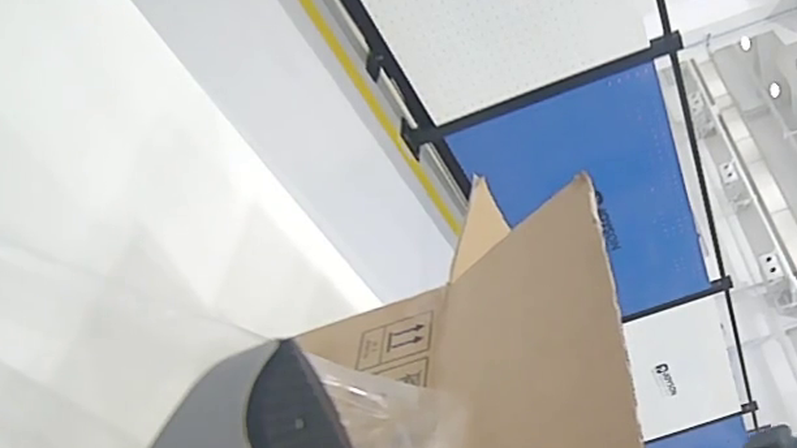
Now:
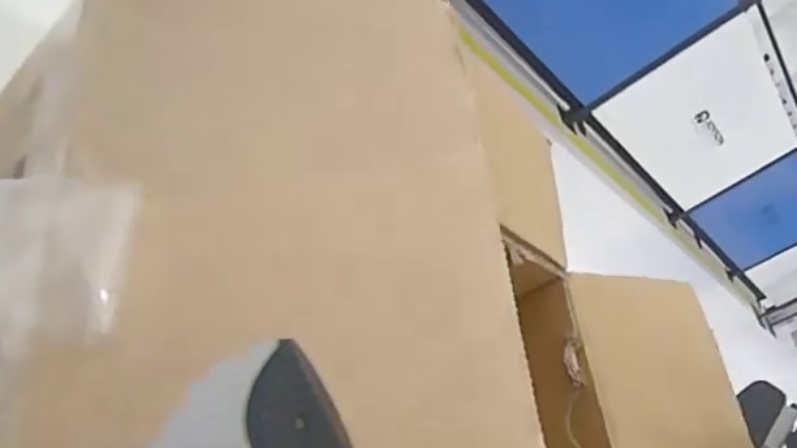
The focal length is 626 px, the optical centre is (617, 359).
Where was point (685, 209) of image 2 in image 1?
hidden
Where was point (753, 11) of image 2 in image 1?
[720, 294]
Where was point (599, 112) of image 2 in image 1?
hidden
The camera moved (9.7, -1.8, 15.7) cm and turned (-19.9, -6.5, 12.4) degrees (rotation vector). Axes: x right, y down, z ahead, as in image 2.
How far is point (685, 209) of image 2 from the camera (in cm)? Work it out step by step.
In image 1: hidden, so can't triangulate
Depth by eye: about 433.4 cm
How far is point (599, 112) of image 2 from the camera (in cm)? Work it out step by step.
In image 1: hidden, so can't triangulate
Depth by eye: about 336.0 cm
